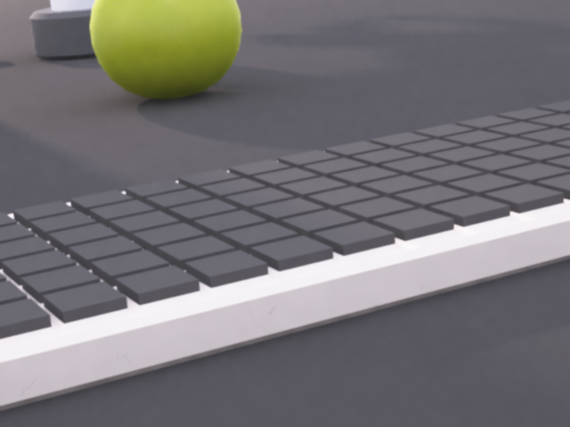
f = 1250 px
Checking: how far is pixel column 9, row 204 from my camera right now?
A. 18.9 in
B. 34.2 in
A.
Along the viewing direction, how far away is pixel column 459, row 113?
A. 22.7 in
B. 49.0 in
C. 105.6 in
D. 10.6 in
A.
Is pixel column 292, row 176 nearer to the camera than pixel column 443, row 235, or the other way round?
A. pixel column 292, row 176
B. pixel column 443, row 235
B.
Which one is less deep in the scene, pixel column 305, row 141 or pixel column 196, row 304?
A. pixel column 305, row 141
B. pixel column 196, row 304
B.
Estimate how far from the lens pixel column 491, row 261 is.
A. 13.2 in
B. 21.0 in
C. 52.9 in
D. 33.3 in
A.
